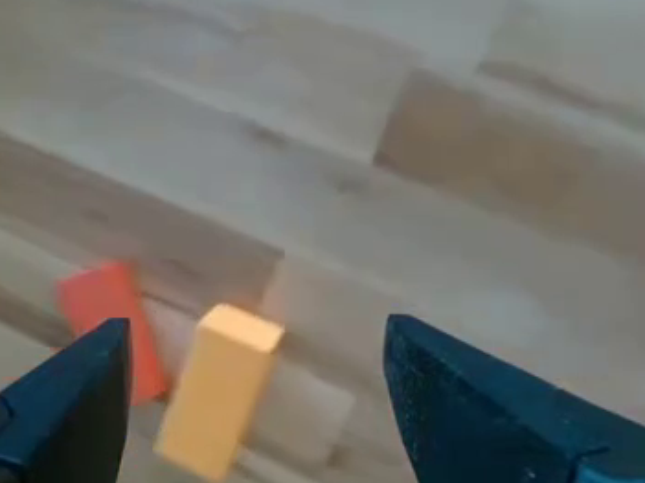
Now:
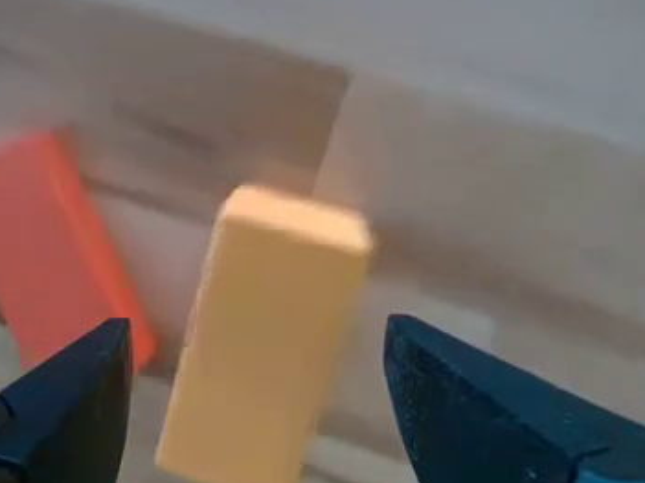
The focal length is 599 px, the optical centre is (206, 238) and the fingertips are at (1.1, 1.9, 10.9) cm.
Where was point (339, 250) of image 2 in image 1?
[254, 347]
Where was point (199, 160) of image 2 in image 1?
[199, 286]
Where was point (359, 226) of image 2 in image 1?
[276, 334]
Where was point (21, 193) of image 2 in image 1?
[103, 295]
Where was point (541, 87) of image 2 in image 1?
[378, 271]
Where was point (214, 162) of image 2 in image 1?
[207, 288]
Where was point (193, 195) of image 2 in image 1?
[194, 304]
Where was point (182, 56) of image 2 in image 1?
[196, 231]
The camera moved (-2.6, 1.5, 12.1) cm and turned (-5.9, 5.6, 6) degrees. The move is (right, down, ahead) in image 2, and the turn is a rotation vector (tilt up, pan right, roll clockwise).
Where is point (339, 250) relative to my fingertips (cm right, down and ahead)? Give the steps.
Match in image 1: (254, 347)
Lens distortion: small
Corrected for the turn = (254, 347) rotated by (5.9, -5.6, -6) degrees = (203, 282)
Parallax in x = 203 - 339 = -136 px
Pixels from centre = 203 - 206 = -3 px
Depth = (focal length × move right - pixels from centre × move ahead) / parallax = (599 × (-2.6) - (-3) × 12.1) / (-136) = (-1557.4 - (-36.3)) / (-136) = -1521.1 / (-136) = 11.2 cm
Right of the camera = (x - centre x) × depth / focal length = (339 - 206) × 11.2 / 599 = 2.5 cm
Down from the camera = (y - centre y) × depth / focal length = (250 - 238) × 11.2 / 599 = 0.2 cm
From the fingertips = (right, down, depth) - fingertips = (2.5, 0.2, 11.2) - (1.1, 1.9, 10.9) = (1.4, -1.7, 0.3) cm
Would the fingertips close on that exact spot? maybe
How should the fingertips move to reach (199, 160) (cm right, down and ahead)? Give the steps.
Match in image 1: (199, 286)
Lens distortion: small
Corrected for the turn = (199, 286) rotated by (5.9, -5.6, -6) degrees = (142, 228)
Parallax in y = 228 - 160 = 68 px
Pixels from centre = 228 - 238 = -10 px
Depth = (focal length × move down - pixels from centre × move ahead) / parallax = (599 × 1.5 - (-10) × 12.1) / 68 = (898.5 - (-121)) / 68 = 1019.5 / 68 = 15.0 cm
Right of the camera = (x - centre x) × depth / focal length = (199 - 206) × 15.0 / 599 = -0.2 cm
Down from the camera = (y - centre y) × depth / focal length = (160 - 238) × 15.0 / 599 = -2.0 cm
From the fingertips = (right, down, depth) - fingertips = (-0.2, -2.0, 15.0) - (1.1, 1.9, 10.9) = (-1.3, -3.9, 4.1) cm
Would the fingertips close on that exact spot? no
